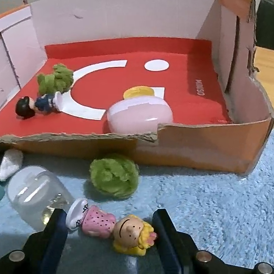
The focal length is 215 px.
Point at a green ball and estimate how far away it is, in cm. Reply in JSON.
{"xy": [113, 175], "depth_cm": 12.9}
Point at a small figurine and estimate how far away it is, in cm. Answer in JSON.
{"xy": [110, 228], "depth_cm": 11.7}
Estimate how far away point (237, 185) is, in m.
0.138
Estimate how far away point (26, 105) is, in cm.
20.1
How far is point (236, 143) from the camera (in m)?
0.111
